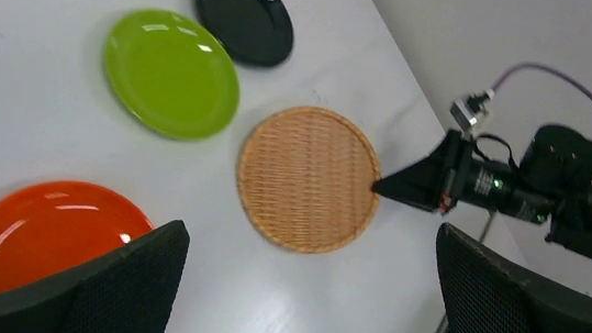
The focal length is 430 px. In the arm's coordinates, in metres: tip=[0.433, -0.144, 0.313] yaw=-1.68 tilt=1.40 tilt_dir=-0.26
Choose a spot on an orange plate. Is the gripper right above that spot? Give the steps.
Orange plate: pixel (52, 226)
Going straight down, the gripper lands at: (79, 318)
Offset right in the image ≈ -0.039 m
Offset up in the image ≈ 0.065 m
Image right, in the arm's axes = (cos(yaw), sin(yaw)) = (cos(-1.68), sin(-1.68)) = (-0.109, -0.994)
Image up, in the arm's axes = (-sin(yaw), cos(yaw)) = (0.994, -0.109)
Move = offset right · image right + offset up · image up = -0.039 · (-0.109, -0.994) + 0.065 · (0.994, -0.109) = (0.069, 0.032) m
Goal = tip + move = (0.433, -0.144) + (0.069, 0.032) = (0.502, -0.112) m
Distance to move = √(0.069² + 0.032²) = 0.076 m
Lined up (within 0.02 m)? 0.076 ≥ 0.02, so no
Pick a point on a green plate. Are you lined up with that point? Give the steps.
Green plate: pixel (170, 73)
Going straight down, the gripper lands at: (79, 318)
Offset right in the image ≈ 0.025 m
Offset up in the image ≈ 0.256 m
Image right, in the arm's axes = (cos(yaw), sin(yaw)) = (cos(-1.68), sin(-1.68)) = (-0.109, -0.994)
Image up, in the arm's axes = (-sin(yaw), cos(yaw)) = (0.994, -0.109)
Move = offset right · image right + offset up · image up = 0.025 · (-0.109, -0.994) + 0.256 · (0.994, -0.109) = (0.252, -0.053) m
Goal = tip + move = (0.433, -0.144) + (0.252, -0.053) = (0.685, -0.197) m
Distance to move = √(0.252² + (-0.053)²) = 0.258 m
Lined up (within 0.02 m)? 0.258 ≥ 0.02, so no
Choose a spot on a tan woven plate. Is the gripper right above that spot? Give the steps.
Tan woven plate: pixel (308, 165)
Going straight down, the gripper lands at: (79, 318)
Offset right in the image ≈ 0.219 m
Offset up in the image ≈ 0.214 m
Image right, in the arm's axes = (cos(yaw), sin(yaw)) = (cos(-1.68), sin(-1.68)) = (-0.109, -0.994)
Image up, in the arm's axes = (-sin(yaw), cos(yaw)) = (0.994, -0.109)
Move = offset right · image right + offset up · image up = 0.219 · (-0.109, -0.994) + 0.214 · (0.994, -0.109) = (0.189, -0.241) m
Goal = tip + move = (0.433, -0.144) + (0.189, -0.241) = (0.622, -0.385) m
Distance to move = √(0.189² + (-0.241)²) = 0.306 m
Lined up (within 0.02 m)? 0.306 ≥ 0.02, so no
